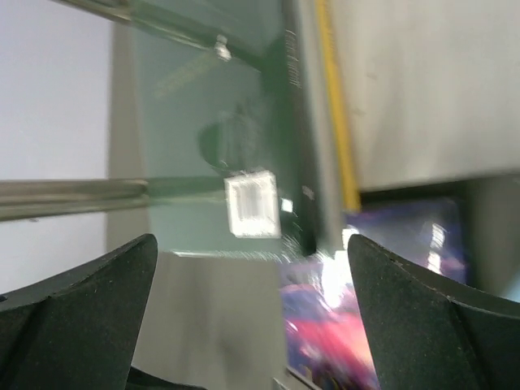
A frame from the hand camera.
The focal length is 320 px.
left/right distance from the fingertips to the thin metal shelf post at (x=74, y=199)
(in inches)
Left by 4.9 inches

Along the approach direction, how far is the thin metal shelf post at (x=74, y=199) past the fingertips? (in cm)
6.0 centimetres

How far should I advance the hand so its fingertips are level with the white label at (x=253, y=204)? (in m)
0.026 metres

